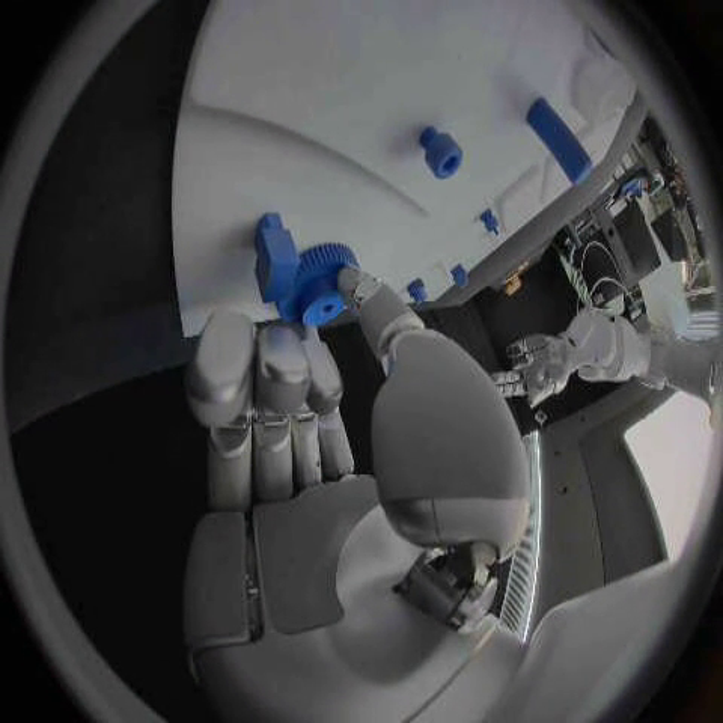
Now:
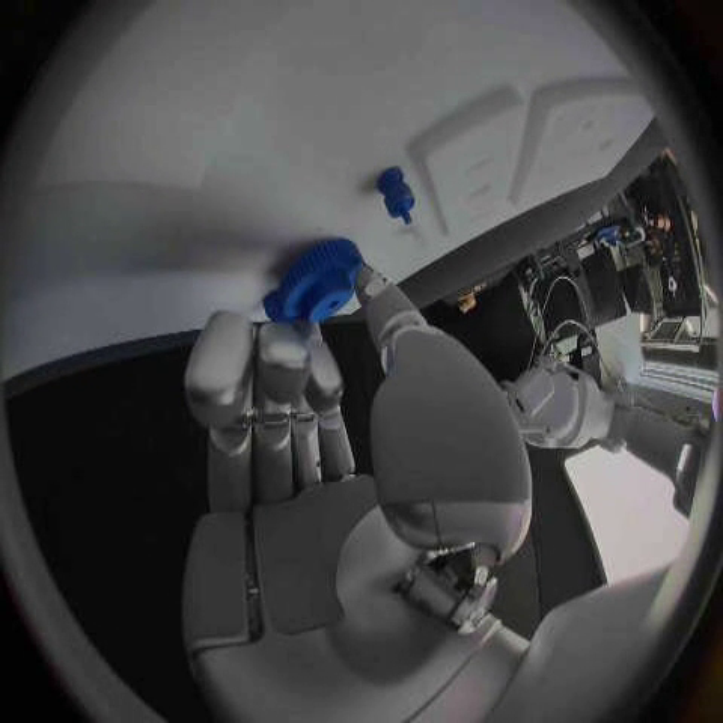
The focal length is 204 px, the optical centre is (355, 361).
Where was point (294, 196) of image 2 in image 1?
[452, 226]
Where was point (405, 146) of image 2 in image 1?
[493, 200]
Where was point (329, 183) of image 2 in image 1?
[464, 219]
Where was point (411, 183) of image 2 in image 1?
[492, 212]
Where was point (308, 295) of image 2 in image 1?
moved
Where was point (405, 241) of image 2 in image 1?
[482, 241]
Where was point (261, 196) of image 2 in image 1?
[443, 227]
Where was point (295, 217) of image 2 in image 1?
[447, 235]
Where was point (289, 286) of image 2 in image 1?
moved
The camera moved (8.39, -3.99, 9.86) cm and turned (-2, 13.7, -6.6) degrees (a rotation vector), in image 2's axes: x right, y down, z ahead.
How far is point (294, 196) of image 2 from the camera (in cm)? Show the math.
Same point in image 1: (452, 226)
Lens distortion: too large to triangulate
Estimated depth ≈ 7.1 cm
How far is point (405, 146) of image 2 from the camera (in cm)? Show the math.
Same point in image 1: (493, 200)
Lens distortion: too large to triangulate
Estimated depth ≈ 6.5 cm
